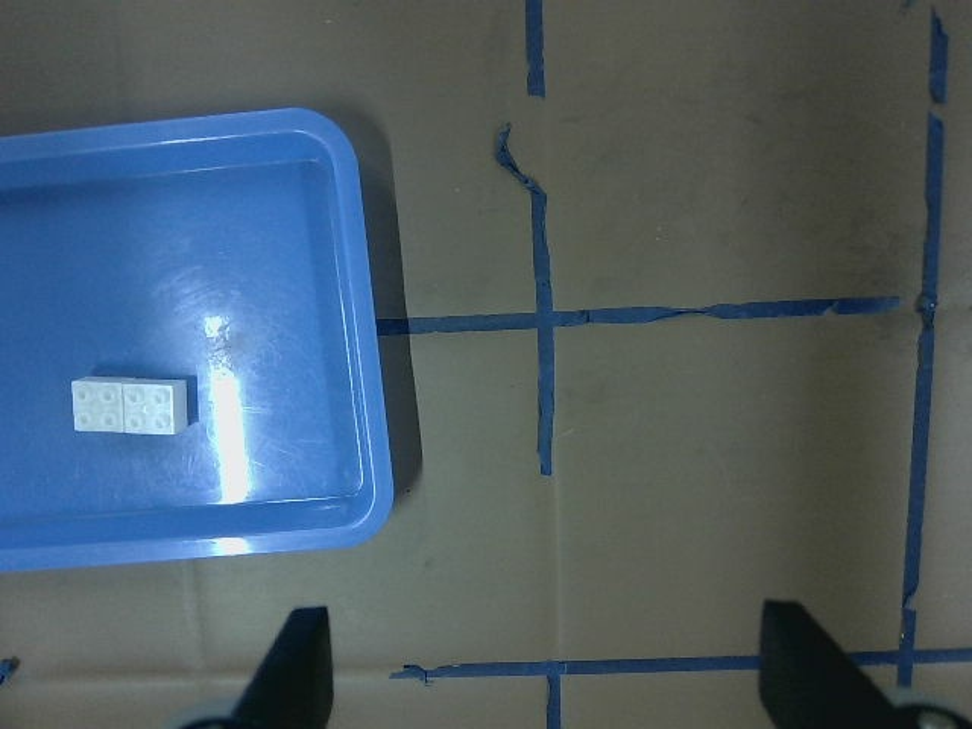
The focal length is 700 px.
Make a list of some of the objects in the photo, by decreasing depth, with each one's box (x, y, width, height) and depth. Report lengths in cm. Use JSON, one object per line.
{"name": "blue plastic tray", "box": [0, 109, 393, 461], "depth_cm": 44.3}
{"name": "white block", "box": [71, 377, 52, 56], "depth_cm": 44.1}
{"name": "white block", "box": [122, 378, 66, 56], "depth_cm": 44.1}

